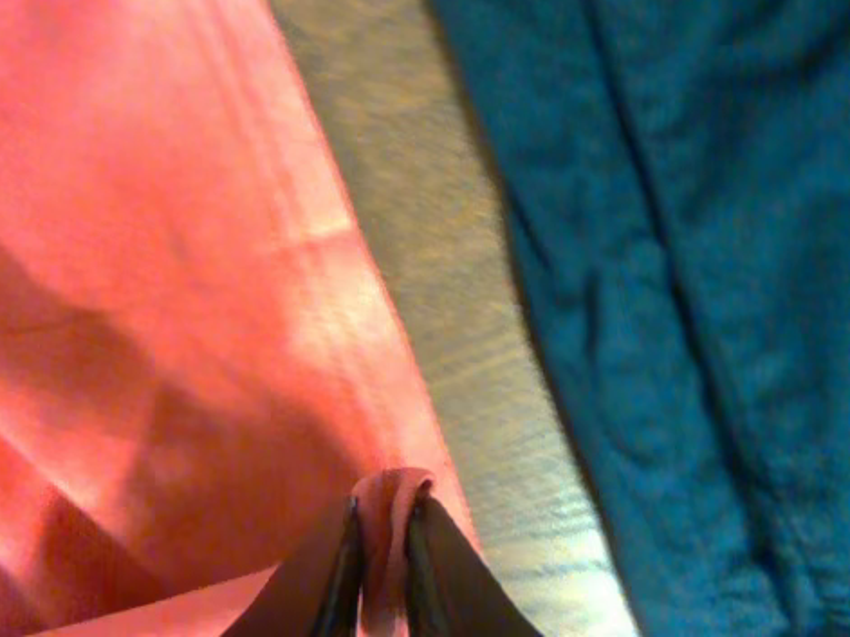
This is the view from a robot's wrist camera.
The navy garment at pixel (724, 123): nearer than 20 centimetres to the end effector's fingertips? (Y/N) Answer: Y
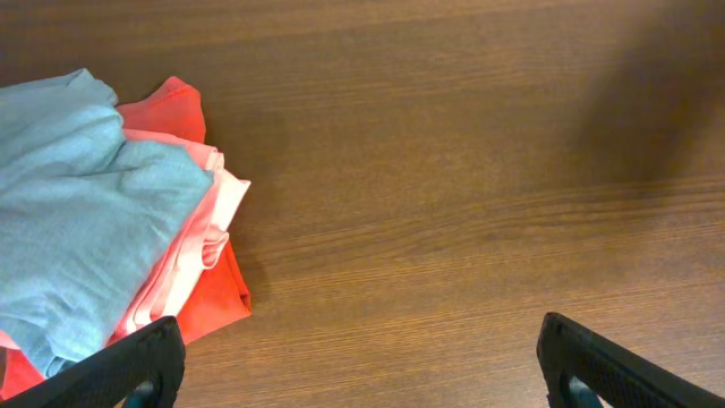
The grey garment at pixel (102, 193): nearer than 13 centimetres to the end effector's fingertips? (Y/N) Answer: N
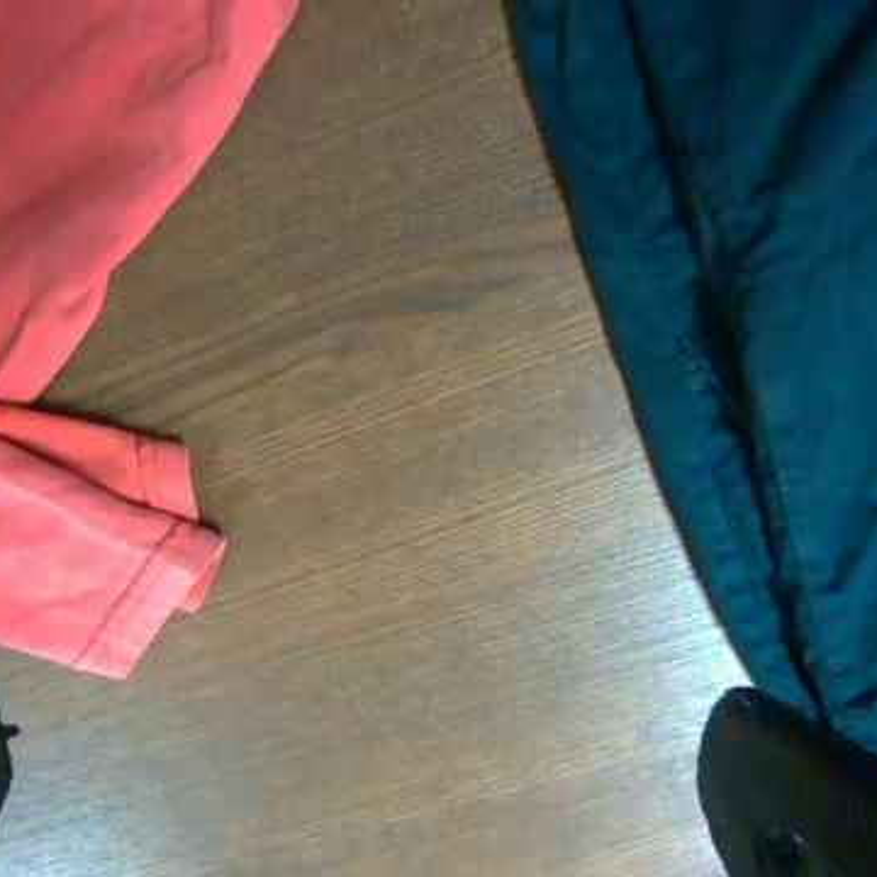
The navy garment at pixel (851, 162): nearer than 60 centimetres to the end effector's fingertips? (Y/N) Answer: Y
